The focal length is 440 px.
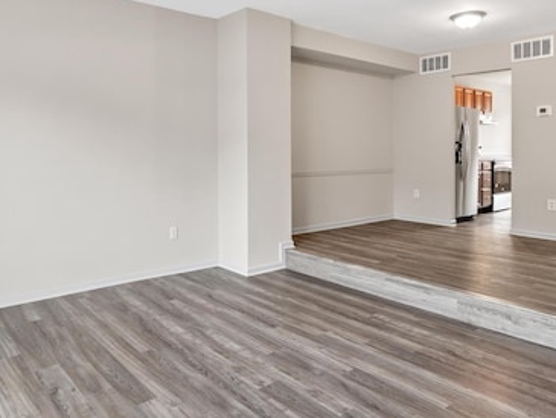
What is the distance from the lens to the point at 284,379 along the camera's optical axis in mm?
2530

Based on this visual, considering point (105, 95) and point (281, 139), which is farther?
point (281, 139)

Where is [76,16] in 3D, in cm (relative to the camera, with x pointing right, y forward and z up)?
(-175, 354, 168)

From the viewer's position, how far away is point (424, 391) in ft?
8.05

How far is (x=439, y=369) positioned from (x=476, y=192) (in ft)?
17.0

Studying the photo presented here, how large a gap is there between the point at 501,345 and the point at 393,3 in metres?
3.07

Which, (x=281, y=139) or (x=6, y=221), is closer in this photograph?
(x=6, y=221)

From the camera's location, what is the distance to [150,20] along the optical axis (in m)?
4.01

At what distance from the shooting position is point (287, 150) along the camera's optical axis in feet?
15.5

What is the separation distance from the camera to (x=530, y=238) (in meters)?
5.71

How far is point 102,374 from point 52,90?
7.62 feet

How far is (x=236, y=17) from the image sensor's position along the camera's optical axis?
4.28 metres

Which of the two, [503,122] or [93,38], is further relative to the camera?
[503,122]

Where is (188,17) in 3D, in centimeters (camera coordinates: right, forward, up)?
(-93, 429, 197)

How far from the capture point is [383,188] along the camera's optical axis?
698 centimetres

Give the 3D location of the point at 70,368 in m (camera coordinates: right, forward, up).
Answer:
(-1.21, 2.56, -0.91)

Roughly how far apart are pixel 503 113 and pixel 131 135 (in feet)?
25.9

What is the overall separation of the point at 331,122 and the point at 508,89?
16.3ft

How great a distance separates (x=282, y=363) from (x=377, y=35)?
4.24 m

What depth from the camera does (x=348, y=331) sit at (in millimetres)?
3197

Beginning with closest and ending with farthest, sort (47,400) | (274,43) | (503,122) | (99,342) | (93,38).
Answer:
(47,400), (99,342), (93,38), (274,43), (503,122)

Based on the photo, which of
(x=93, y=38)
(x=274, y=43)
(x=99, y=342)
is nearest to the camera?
(x=99, y=342)

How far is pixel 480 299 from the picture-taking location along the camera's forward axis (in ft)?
11.0
